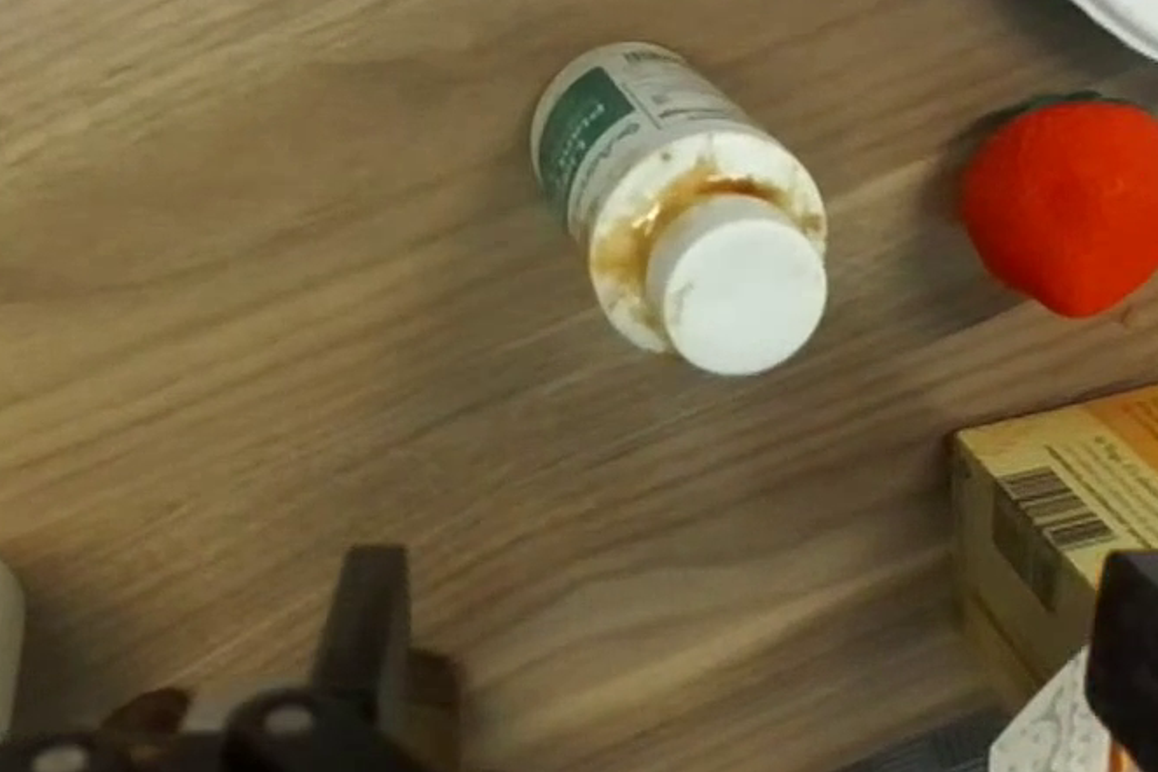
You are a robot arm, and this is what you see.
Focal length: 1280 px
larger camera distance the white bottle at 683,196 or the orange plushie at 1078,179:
the orange plushie
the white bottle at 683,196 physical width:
3.8 centimeters
